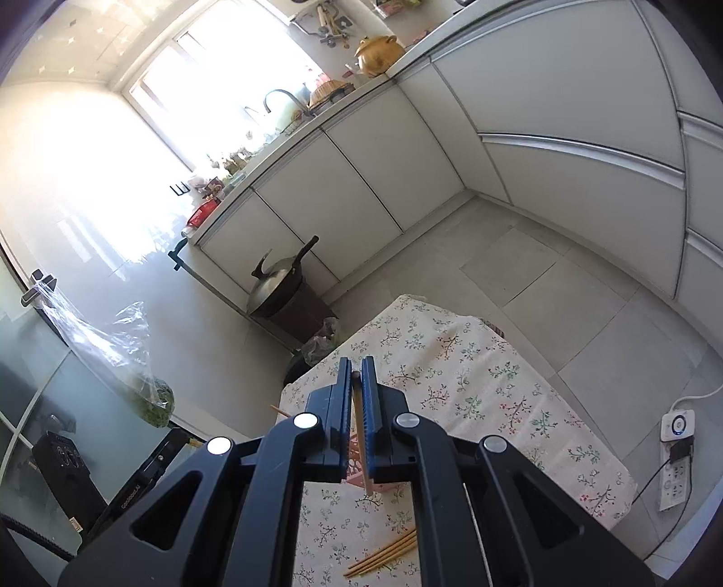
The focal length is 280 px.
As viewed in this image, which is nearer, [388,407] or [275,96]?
[388,407]

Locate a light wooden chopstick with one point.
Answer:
[362,434]

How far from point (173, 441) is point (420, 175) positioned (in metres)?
1.331

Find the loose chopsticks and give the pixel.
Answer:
(384, 558)

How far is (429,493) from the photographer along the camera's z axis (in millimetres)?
50

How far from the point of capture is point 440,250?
3.992 feet

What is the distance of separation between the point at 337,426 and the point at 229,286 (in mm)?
1357

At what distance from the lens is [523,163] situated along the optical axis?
671 mm

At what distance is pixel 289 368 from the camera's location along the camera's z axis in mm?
1184

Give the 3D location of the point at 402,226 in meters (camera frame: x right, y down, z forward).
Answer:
(0.224, -0.356, 1.338)

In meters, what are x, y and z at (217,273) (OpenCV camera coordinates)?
(-0.684, -0.125, 1.240)

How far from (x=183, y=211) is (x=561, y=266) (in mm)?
1732

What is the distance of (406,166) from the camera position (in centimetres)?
117.6

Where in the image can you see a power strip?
(674, 483)

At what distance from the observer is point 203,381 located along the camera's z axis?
2.579 ft

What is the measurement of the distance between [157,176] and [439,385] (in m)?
1.684

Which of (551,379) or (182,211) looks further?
(182,211)

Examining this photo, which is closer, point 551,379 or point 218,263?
point 551,379

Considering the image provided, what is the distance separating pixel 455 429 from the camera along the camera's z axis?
0.389 metres

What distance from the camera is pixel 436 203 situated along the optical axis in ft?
4.256
